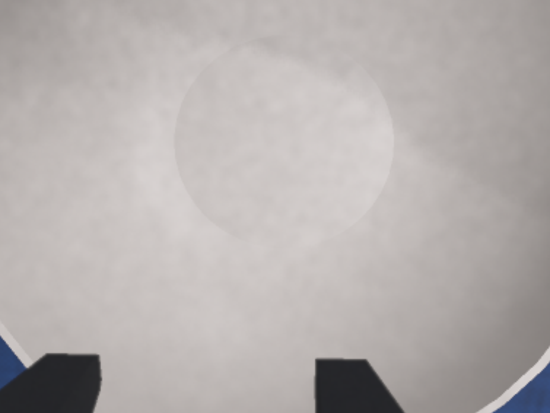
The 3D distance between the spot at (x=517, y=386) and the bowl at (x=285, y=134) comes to 110 mm.
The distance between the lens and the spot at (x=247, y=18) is 214 mm.
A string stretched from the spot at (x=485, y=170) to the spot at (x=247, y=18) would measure 95 mm.
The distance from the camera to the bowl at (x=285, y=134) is 229 mm.
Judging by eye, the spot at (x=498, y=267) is 217 mm from the camera.
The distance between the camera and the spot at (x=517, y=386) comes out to 199 mm.
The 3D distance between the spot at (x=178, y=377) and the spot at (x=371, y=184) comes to 96 mm.
